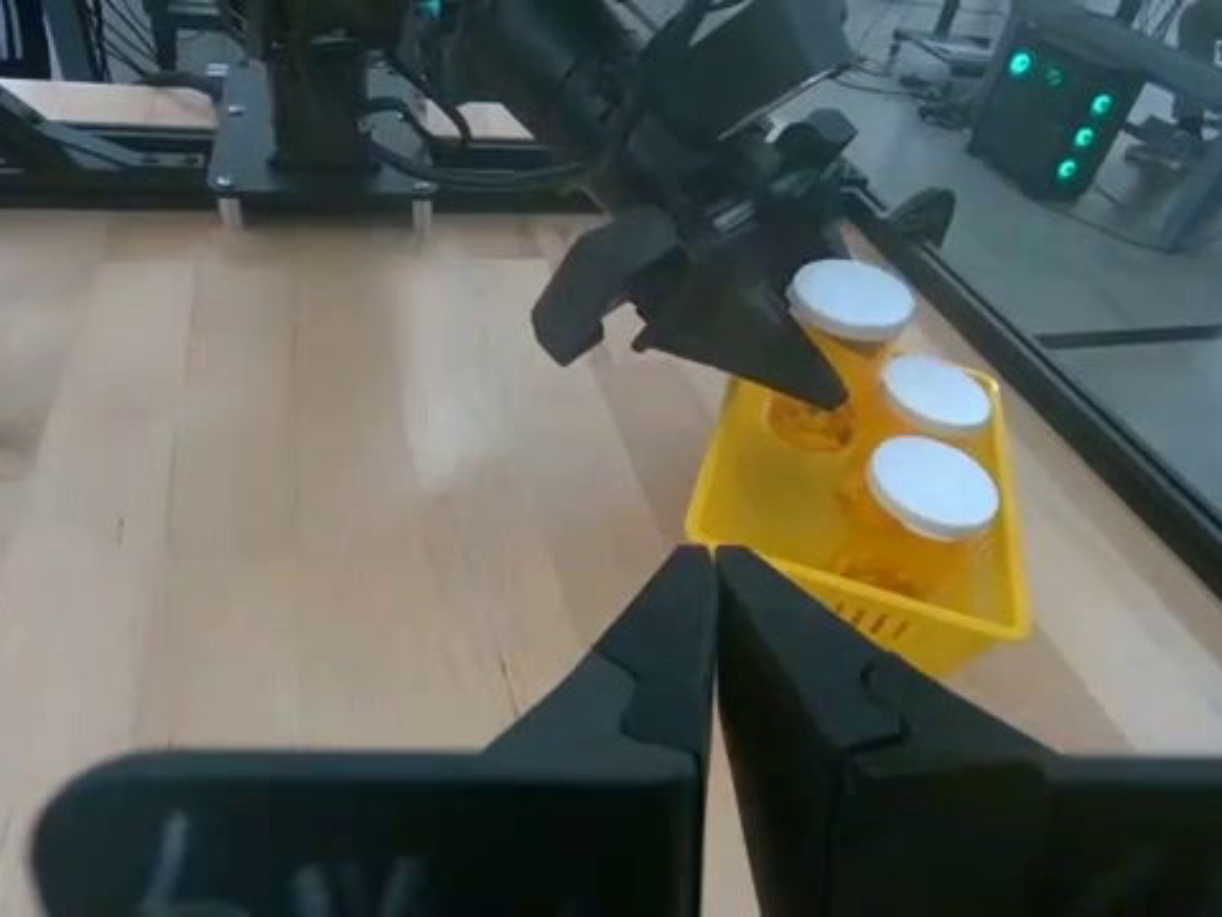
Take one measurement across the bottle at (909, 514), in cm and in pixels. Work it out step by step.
True size ≈ 4.4 cm
Opposite edges: (862, 499), (988, 541)
Apparent size = sqrt((988 - 862)^2 + (541 - 499)^2) = 133 px
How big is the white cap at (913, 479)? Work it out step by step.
True size ≈ 4.4 cm
Opposite edges: (872, 459), (990, 518)
Apparent size = sqrt((990 - 872)^2 + (518 - 459)^2) = 132 px
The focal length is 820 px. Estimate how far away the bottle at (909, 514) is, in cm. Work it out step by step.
Distance = focal length * true size / apparent size = 820 * 4.4 / 133 = 27.1 cm
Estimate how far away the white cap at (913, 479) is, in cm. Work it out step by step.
Distance = focal length * true size / apparent size = 820 * 4.4 / 132 = 27.3 cm
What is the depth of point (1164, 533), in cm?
38.8
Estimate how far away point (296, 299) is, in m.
0.421
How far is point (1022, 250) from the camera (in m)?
2.877
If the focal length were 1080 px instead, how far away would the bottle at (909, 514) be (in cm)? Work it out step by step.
Distance = focal length * true size / apparent size = 1080 * 4.4 / 133 = 35.7 cm
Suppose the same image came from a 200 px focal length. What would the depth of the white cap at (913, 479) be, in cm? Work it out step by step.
Distance = focal length * true size / apparent size = 200 * 4.4 / 132 = 6.7 cm
